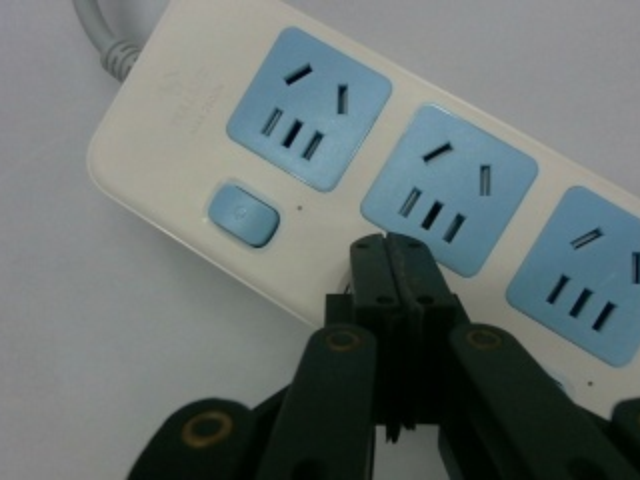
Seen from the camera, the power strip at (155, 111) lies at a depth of 12.2 cm.
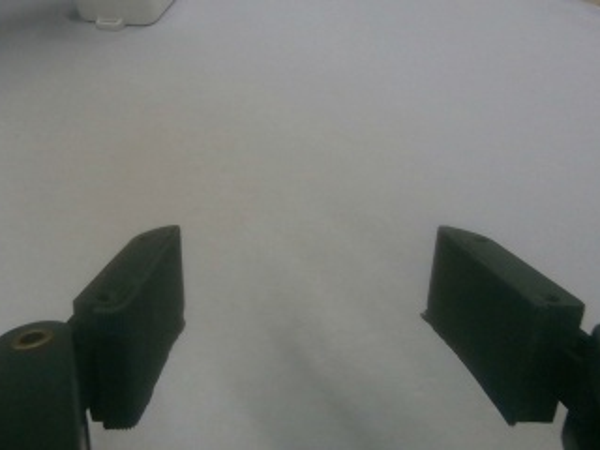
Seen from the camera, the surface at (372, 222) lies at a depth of 20.8 cm.
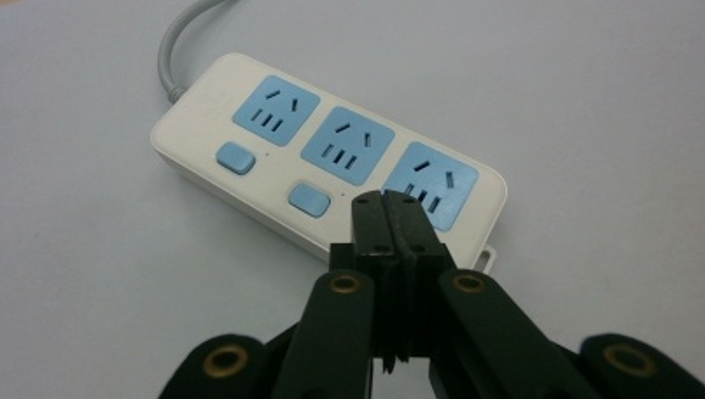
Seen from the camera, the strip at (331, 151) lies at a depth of 17.7 cm.
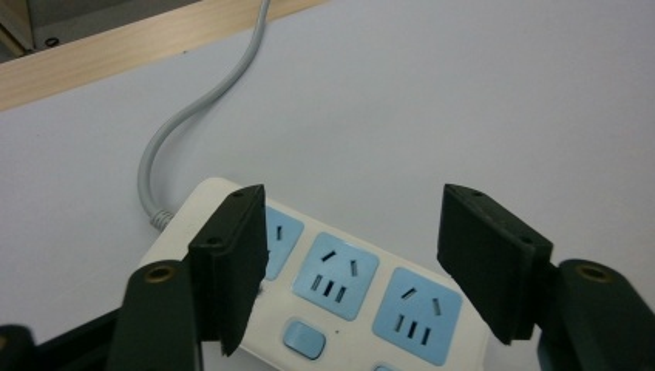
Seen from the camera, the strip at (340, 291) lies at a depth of 16.0 cm.
